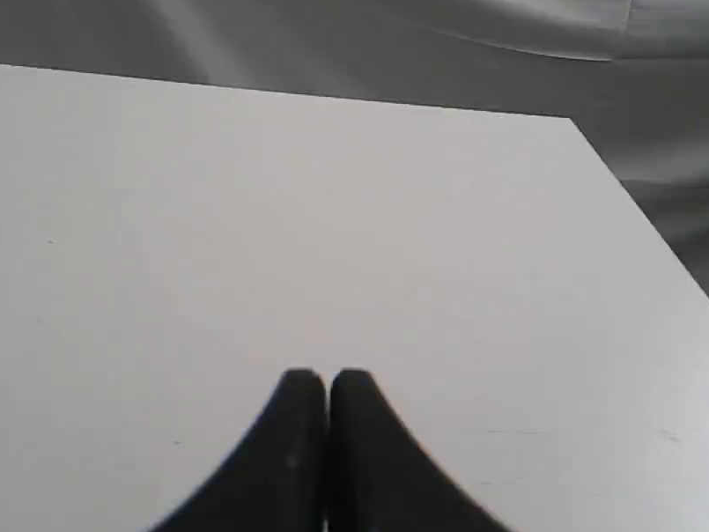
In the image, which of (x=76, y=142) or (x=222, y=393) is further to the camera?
(x=76, y=142)

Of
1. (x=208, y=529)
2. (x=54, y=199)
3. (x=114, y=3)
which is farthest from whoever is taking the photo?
(x=114, y=3)

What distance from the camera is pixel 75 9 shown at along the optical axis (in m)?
0.84

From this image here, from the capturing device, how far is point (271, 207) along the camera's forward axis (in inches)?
20.88

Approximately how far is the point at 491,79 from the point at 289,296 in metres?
0.55

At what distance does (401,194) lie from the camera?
1.922ft

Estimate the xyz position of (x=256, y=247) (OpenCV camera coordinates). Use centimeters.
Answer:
(-6.1, -1.2, 48.6)

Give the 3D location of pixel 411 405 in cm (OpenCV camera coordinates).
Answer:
(2.8, 7.0, 39.5)

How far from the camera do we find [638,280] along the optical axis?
55.0 cm

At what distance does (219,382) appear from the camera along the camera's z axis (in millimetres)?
381

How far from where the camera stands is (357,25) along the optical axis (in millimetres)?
857

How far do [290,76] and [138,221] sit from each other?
0.45m

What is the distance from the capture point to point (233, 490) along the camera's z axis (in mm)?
86

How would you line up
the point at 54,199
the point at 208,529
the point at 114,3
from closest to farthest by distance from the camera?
the point at 208,529 < the point at 54,199 < the point at 114,3

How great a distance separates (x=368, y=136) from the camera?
660 mm

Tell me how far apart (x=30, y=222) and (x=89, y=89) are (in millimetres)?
208

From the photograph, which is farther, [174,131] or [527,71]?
[527,71]

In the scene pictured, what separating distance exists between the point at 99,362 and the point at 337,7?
0.58m

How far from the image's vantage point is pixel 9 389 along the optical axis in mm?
348

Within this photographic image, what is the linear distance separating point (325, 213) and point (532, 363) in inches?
6.93

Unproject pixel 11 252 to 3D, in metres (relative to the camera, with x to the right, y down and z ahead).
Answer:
(-0.190, -0.008, 0.432)

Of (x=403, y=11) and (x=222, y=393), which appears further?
(x=403, y=11)

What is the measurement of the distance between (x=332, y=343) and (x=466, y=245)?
157 mm
